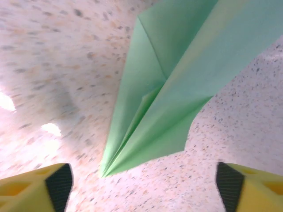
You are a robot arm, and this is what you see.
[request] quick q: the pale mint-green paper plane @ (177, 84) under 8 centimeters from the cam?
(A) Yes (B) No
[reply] B
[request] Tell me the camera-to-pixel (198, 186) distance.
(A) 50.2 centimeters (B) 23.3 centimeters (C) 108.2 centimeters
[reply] B
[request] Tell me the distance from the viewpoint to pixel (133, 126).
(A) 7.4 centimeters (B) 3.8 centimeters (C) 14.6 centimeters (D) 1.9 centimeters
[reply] C
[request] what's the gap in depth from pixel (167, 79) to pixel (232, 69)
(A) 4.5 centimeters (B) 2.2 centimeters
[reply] B
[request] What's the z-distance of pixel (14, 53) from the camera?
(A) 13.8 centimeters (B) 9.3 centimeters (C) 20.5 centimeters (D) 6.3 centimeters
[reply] B
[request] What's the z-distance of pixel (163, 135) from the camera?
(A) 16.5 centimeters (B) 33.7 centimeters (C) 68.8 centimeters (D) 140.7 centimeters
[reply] A
